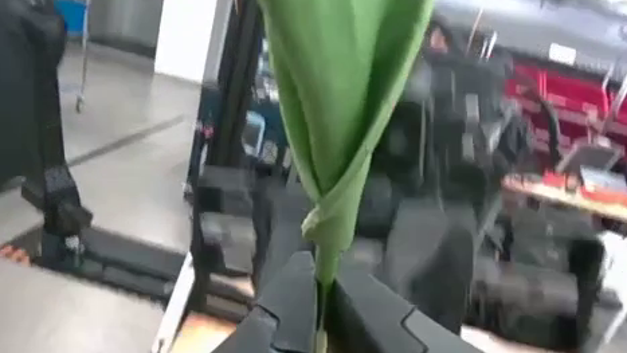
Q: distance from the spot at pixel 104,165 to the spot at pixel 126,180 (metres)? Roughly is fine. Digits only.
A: 0.3
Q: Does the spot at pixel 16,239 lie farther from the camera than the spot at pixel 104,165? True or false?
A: false
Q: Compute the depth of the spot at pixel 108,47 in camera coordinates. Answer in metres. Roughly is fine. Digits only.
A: 5.1
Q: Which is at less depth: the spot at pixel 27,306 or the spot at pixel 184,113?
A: spot at pixel 27,306
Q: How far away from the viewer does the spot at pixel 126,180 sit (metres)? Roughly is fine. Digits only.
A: 3.1
